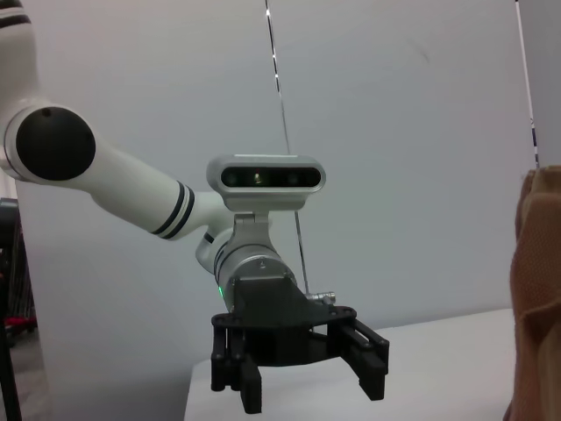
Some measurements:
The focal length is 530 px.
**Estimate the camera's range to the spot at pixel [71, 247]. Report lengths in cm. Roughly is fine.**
Approximately 77 cm

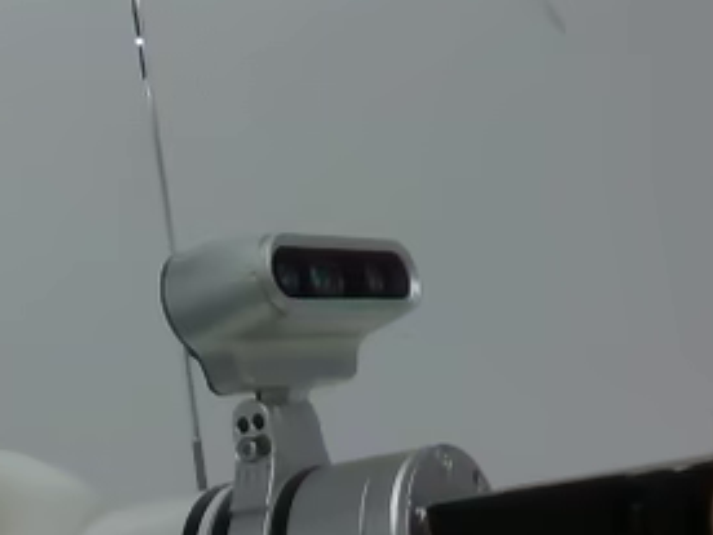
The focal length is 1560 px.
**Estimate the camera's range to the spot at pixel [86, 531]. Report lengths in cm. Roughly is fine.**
Approximately 55 cm

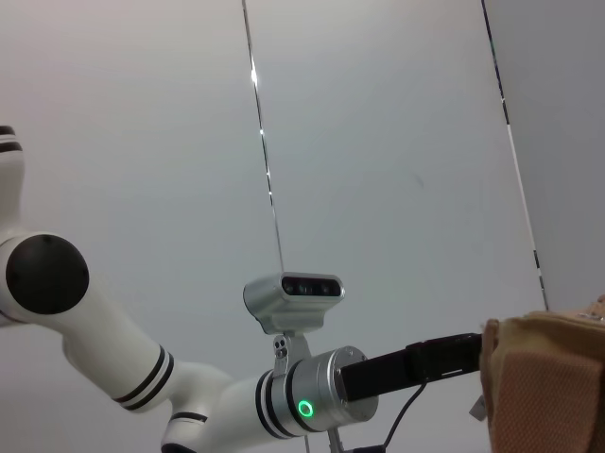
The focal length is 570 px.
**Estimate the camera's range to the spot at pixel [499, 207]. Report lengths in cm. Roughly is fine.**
Approximately 92 cm

